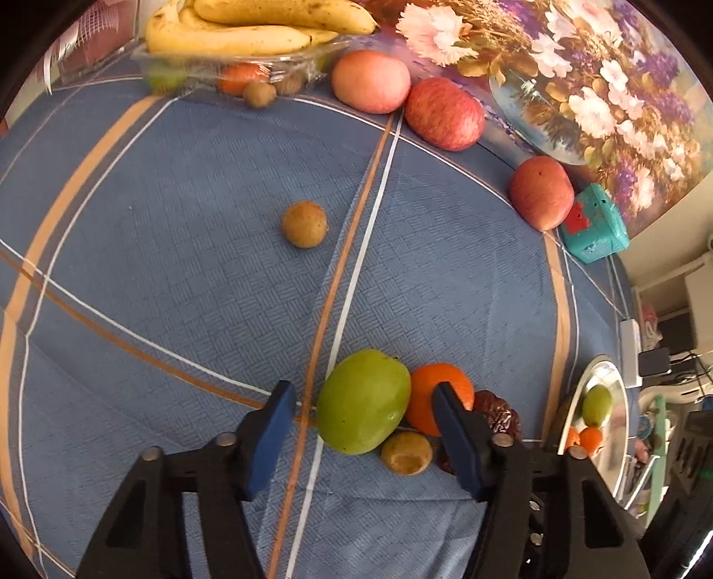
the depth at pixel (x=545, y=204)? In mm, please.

205

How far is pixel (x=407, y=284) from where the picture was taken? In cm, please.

16.3

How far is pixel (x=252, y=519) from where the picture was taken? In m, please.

0.101

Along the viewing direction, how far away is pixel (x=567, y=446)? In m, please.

0.156

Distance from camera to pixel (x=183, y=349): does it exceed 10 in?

No

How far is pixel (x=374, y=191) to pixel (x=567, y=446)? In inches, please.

9.9

